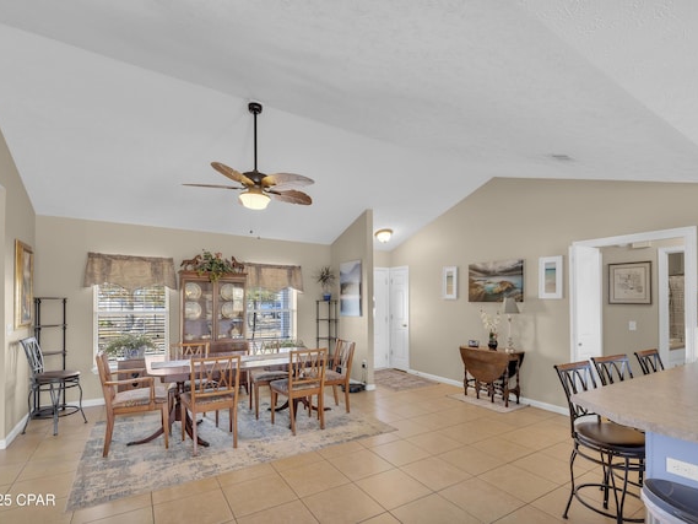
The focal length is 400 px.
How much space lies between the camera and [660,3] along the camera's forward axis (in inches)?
43.2

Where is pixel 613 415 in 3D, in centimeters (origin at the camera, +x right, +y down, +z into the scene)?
(112, 65, 166)

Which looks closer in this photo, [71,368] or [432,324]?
[71,368]

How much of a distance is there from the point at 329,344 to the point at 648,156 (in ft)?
16.8

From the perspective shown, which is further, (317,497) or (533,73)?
(317,497)

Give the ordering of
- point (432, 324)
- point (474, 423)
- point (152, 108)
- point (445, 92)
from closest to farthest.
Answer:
point (445, 92), point (152, 108), point (474, 423), point (432, 324)

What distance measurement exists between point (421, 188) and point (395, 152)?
3.24 ft

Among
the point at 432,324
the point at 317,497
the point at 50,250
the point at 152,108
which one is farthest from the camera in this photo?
the point at 432,324

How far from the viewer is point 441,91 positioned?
6.87ft

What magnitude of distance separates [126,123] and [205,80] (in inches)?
49.8

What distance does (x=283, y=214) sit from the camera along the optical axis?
566 cm

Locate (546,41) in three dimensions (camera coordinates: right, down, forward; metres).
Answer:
(0.71, -0.79, 1.41)

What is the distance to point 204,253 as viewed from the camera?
18.5 ft

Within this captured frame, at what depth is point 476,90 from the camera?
78.5 inches

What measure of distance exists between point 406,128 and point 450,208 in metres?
3.34

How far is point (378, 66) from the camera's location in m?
1.92

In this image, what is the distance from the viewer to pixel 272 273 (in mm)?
6261

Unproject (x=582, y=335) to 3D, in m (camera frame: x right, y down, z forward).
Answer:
(2.62, 0.83, 4.40)

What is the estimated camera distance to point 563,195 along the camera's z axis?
4.55 meters

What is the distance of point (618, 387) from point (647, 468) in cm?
56

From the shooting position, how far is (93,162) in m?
4.07

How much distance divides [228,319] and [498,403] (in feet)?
12.3

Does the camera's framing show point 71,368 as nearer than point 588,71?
No
